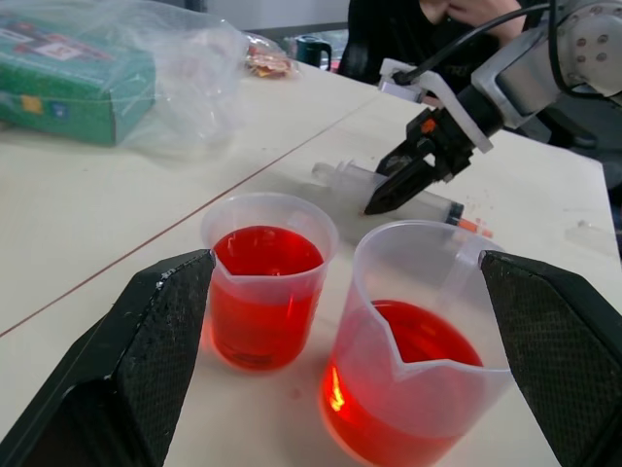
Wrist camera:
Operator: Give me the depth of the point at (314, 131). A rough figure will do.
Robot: About 20 inches from the camera.
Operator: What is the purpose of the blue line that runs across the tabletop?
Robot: The line is red, and its purpose is unclear.
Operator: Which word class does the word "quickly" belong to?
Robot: Adverb
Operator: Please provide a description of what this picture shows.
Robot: Two translucent beakers of red liquid stand on a pale table between black gripper fingers, while another robotic gripper is positioned at a syringe behind them and a person sits in the background.
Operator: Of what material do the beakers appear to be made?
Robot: Translucent plastic
